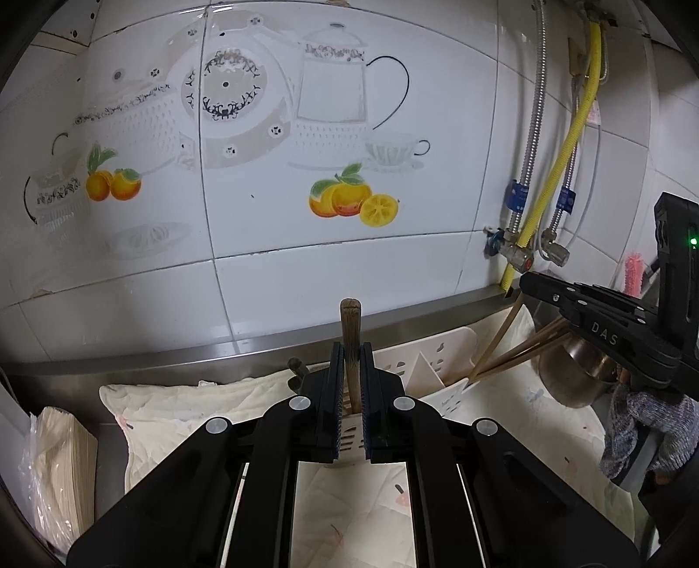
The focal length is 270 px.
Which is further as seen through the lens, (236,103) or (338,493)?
(338,493)

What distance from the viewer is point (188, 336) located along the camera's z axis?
10.71 inches

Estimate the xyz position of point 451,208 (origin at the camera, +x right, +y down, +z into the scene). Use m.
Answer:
(0.127, -0.094, 0.318)

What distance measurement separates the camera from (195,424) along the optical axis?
10.80 inches

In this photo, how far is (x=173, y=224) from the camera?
20.6 centimetres

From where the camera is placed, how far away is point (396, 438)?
0.067m

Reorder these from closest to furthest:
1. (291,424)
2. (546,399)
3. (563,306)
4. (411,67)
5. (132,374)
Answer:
(291,424) → (563,306) → (411,67) → (132,374) → (546,399)

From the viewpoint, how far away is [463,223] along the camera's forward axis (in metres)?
0.339

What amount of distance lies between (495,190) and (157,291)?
0.444 m

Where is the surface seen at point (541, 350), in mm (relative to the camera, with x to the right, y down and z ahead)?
(186, 67, 211)

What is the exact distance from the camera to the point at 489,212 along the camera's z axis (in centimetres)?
34.7

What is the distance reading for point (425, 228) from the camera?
319 mm

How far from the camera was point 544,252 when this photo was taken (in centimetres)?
40.0

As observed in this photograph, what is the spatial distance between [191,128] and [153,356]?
260 mm

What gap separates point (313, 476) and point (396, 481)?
0.101m

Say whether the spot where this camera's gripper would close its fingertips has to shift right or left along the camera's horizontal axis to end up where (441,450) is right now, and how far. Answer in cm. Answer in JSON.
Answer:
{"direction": "right", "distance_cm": 2.3}

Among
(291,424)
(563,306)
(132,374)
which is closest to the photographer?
(291,424)

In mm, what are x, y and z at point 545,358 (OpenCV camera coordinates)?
(349, 136, 379)

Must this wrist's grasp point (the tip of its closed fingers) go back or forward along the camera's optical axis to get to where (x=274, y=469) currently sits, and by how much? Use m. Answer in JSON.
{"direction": "back", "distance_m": 0.081}

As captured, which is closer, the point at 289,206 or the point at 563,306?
the point at 563,306

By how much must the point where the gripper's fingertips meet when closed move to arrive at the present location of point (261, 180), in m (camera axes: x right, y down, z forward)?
(-0.082, -0.127, 0.090)

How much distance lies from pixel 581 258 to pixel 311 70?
2.006 ft

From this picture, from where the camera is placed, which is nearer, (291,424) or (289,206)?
(291,424)

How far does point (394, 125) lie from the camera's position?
23.5 centimetres

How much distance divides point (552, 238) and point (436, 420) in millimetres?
469

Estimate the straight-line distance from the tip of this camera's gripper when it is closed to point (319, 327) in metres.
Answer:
0.208

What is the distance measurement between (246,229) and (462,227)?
274mm
